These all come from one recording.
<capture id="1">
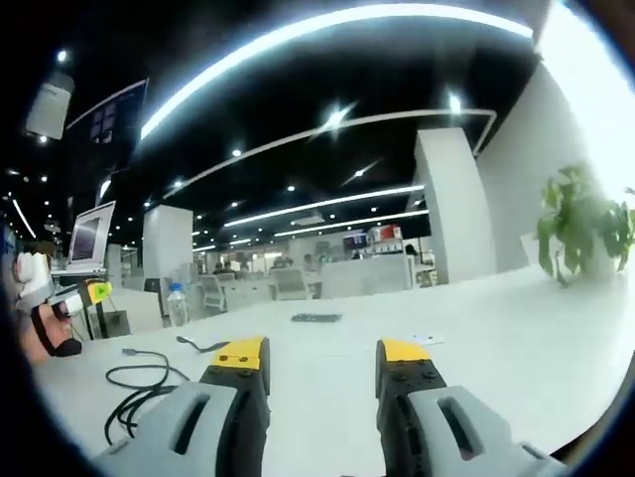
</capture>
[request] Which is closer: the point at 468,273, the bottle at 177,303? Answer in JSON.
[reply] {"estimate": "bottle at 177,303"}
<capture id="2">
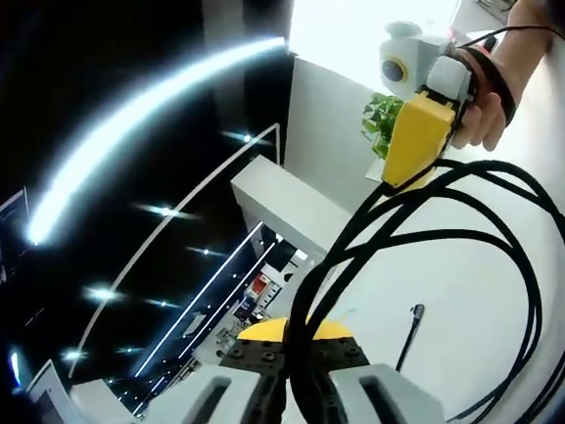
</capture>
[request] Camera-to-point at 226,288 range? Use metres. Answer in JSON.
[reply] {"estimate_m": 5.24}
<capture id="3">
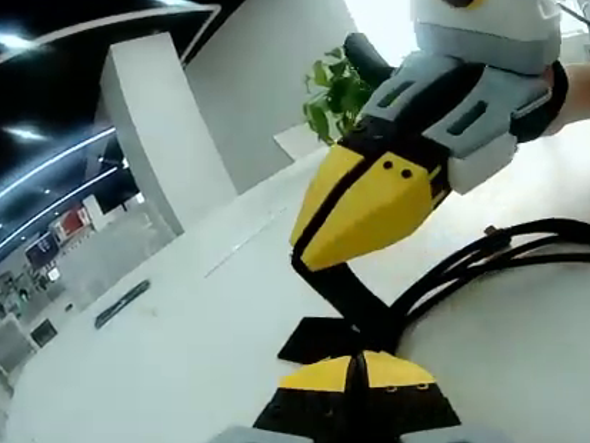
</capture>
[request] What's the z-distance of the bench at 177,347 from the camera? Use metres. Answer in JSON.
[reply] {"estimate_m": 0.25}
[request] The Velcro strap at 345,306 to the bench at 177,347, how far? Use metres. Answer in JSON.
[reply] {"estimate_m": 0.20}
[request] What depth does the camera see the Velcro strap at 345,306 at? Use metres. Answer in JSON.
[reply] {"estimate_m": 0.13}
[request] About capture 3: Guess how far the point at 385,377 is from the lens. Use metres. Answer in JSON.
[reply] {"estimate_m": 0.08}
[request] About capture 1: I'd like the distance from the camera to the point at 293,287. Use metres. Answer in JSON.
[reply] {"estimate_m": 2.42}
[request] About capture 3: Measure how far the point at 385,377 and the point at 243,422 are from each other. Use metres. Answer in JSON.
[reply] {"estimate_m": 0.10}
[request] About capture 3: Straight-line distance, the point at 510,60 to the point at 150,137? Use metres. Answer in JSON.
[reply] {"estimate_m": 2.86}
